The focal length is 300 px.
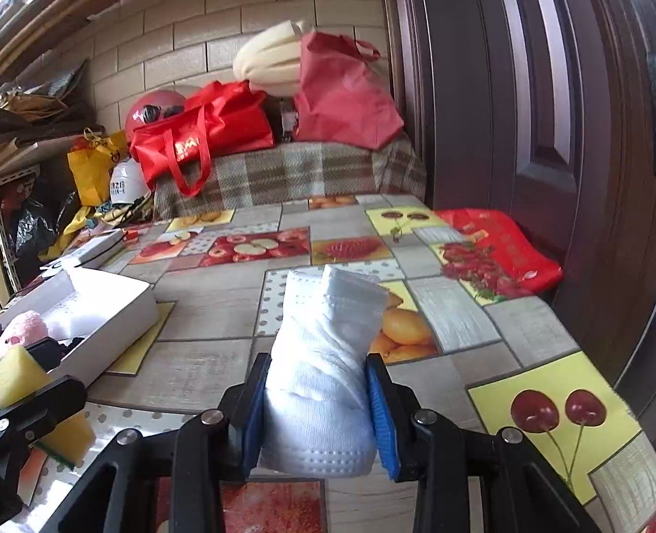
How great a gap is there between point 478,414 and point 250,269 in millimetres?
305

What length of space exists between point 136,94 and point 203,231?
880mm

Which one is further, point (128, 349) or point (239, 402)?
point (128, 349)

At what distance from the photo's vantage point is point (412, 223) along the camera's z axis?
47.4cm

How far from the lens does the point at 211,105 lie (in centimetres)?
64.1

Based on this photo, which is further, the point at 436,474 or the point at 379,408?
the point at 379,408

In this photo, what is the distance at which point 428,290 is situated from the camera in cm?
29.4

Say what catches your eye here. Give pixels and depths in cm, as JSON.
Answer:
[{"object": "flat red packet", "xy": [504, 248], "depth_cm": 56.9}, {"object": "folded white cloth", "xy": [328, 368], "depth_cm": 9.6}]

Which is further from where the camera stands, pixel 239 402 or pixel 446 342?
pixel 446 342

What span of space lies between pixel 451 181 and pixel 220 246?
0.592 meters

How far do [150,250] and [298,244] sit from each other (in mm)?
283

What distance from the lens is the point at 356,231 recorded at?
45.8 cm

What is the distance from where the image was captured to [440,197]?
2.390ft

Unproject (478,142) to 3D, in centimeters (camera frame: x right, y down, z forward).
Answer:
(39.7, -33.2, 66.0)

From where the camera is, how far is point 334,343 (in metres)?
0.103

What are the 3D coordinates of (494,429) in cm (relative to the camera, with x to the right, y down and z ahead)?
(10.8, 10.1, 14.4)

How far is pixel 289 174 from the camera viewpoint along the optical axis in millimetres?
718

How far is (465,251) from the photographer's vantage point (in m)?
0.367
